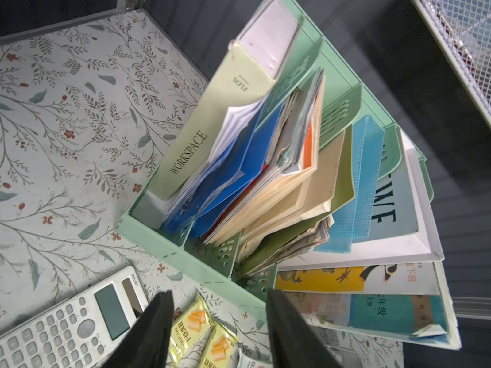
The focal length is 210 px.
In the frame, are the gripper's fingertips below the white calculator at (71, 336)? No.
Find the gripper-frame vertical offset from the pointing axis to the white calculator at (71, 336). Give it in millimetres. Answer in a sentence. For the arm to point straight at the white calculator at (71, 336), its up/down shift in gripper coordinates is 168 millimetres down.
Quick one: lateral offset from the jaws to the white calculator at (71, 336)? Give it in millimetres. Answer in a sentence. I need to move sideways to line up with the white calculator at (71, 336), and the move is 169 millimetres to the left.
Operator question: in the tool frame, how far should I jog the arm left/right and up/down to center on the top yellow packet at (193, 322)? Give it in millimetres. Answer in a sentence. In the gripper's frame, pointing the fingers straight at the top yellow packet at (193, 322) calls for a shift of 35 millimetres to the left and 231 millimetres down.
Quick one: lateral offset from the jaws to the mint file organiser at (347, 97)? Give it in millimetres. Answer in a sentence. I need to move sideways to line up with the mint file organiser at (347, 97), and the move is 184 millimetres to the right.
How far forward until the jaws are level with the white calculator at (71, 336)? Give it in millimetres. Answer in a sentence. Only counting the approach direction, the white calculator at (71, 336) is forward of the fingertip plane by 76 millimetres.
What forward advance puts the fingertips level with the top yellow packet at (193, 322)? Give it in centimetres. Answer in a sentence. The gripper's remaining advance to be level with the top yellow packet at (193, 322) is 12.9 centimetres.
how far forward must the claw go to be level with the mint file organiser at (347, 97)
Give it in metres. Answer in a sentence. Looking down the gripper's axis, the fingertips are behind the mint file organiser at (347, 97) by 0.247 metres.
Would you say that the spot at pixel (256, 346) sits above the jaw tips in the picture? No.
